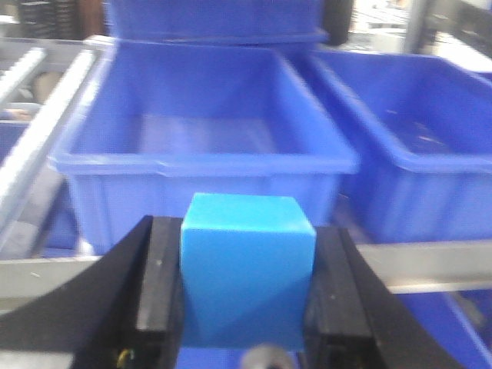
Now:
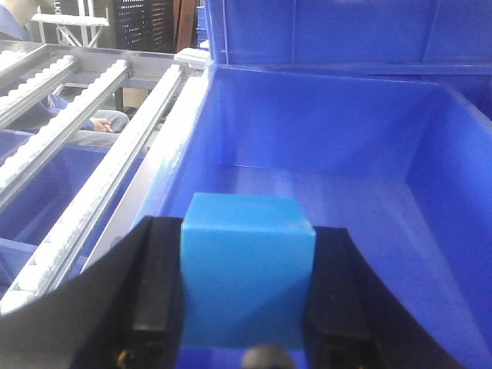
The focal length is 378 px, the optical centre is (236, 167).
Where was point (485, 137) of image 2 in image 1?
[287, 75]
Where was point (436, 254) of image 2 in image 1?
[273, 154]
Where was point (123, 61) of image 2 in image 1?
[37, 49]
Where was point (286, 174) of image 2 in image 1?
[180, 119]
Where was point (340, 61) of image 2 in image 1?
[207, 36]
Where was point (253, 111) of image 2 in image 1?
[151, 74]
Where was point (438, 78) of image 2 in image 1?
[271, 45]
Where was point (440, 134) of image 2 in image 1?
[273, 81]
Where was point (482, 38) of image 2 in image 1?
[294, 18]
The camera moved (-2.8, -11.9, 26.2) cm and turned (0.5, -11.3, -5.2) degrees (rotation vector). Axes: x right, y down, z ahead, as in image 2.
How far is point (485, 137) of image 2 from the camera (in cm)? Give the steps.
In image 1: (287, 75)
Lens distortion: small
Corrected for the turn = (287, 75) rotated by (-0.5, 11.3, 5.2) degrees = (374, 83)
Shift in x = 374 - 485 = -111 px
Pixels from centre = 374 - 236 = 138 px
Depth = (focal length * move right - pixels from centre * move ahead) / shift = (378 * (-2.8) - 138 * 26.2) / (-111) = (-1058.4 - 3615.6) / (-111) = -4674 / (-111) = 42.1 cm
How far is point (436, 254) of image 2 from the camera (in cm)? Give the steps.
In image 1: (273, 154)
Lens distortion: small
Corrected for the turn = (273, 154) rotated by (-0.5, 11.3, 5.2) degrees = (352, 164)
Shift in y = 164 - 254 = -90 px
Pixels from centre = 164 - 167 = -3 px
Depth = (focal length * move down - pixels from centre * move ahead) / shift = (378 * (-11.9) - (-3) * 26.2) / (-90) = (-4498.2 - (-78.6)) / (-90) = -4419.6 / (-90) = 49.1 cm
